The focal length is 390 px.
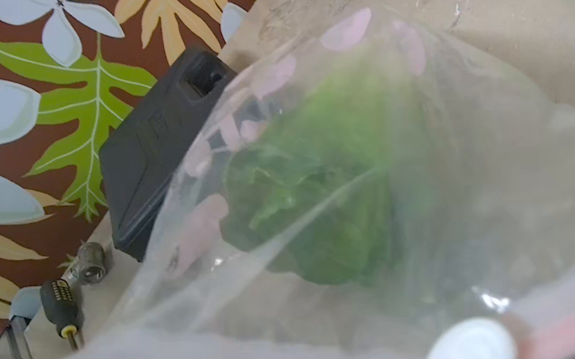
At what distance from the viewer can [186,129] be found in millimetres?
433

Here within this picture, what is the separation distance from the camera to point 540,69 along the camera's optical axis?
0.250m

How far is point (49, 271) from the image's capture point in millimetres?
662

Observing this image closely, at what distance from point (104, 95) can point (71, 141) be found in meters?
0.073

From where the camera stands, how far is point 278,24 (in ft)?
1.942

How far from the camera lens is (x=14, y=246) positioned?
2.079 ft

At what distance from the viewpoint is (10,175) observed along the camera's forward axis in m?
0.617

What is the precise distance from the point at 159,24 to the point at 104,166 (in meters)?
0.259

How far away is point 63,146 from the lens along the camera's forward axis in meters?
0.642

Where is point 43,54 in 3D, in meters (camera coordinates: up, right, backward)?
(0.152, -0.304, -0.611)

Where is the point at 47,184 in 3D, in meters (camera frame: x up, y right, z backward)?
(-0.006, -0.314, -0.641)

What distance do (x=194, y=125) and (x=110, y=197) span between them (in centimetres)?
11.8

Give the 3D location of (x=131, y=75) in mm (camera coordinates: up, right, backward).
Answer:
(146, -222, -673)

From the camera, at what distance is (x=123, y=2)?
2.131 ft

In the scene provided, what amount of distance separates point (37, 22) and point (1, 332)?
0.387 meters

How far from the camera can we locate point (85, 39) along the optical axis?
2.079 ft

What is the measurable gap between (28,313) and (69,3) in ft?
1.312

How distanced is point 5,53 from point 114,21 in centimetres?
13.1
